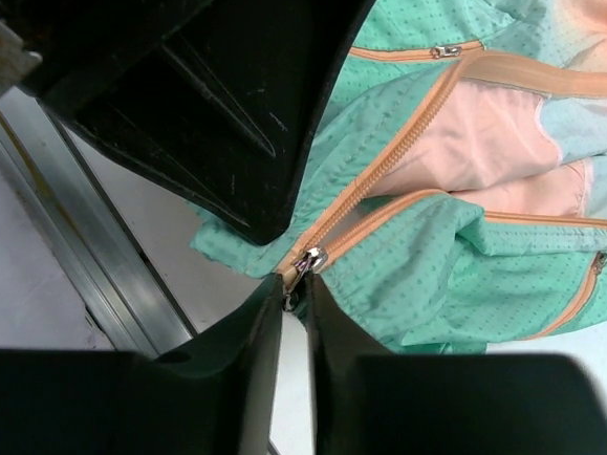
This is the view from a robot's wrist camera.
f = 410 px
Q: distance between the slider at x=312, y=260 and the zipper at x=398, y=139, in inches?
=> 2.3 in
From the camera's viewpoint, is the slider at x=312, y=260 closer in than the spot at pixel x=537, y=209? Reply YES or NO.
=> YES
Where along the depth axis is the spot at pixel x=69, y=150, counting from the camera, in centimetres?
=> 23.1 cm
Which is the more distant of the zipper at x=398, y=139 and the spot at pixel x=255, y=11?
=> the zipper at x=398, y=139
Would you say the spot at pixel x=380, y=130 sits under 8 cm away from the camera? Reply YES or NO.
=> NO
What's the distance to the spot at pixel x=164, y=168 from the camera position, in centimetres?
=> 9.9 cm
